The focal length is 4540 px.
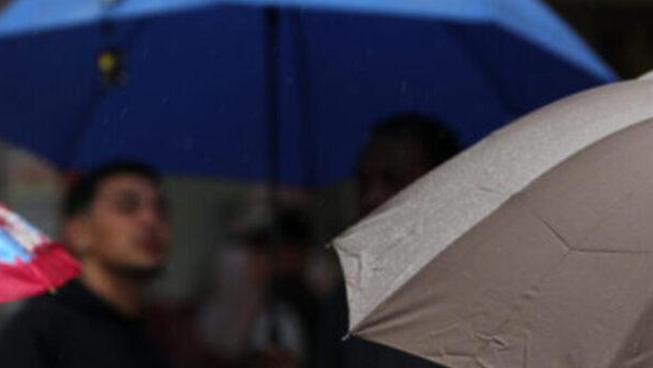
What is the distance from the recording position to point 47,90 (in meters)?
14.8

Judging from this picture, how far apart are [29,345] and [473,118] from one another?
2311 mm

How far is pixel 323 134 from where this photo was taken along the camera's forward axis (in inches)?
593

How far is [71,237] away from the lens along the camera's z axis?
13478mm

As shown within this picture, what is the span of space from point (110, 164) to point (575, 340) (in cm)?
620

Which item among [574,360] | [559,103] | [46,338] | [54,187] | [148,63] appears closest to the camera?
[574,360]

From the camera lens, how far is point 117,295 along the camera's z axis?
42.9ft

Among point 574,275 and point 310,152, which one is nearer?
point 574,275

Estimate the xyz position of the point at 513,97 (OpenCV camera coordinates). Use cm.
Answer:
(57, -27, 1394)

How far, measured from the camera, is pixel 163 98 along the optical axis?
1512 cm

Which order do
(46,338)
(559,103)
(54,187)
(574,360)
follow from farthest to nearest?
(54,187) > (46,338) > (559,103) > (574,360)

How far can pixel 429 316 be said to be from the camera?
7879mm

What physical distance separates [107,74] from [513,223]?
687 centimetres

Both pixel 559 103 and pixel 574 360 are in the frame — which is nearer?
pixel 574 360

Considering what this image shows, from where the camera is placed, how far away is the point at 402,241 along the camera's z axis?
27.5ft

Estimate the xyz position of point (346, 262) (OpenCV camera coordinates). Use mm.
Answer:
(38, 148, 8586)

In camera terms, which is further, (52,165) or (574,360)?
(52,165)

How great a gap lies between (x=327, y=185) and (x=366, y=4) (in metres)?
2.88

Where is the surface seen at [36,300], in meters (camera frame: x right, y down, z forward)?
(-0.81, 0.32, 12.64)

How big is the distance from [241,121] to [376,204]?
287 cm

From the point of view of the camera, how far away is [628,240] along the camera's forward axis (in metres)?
7.54

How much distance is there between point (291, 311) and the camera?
698 inches

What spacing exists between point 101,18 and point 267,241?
753cm
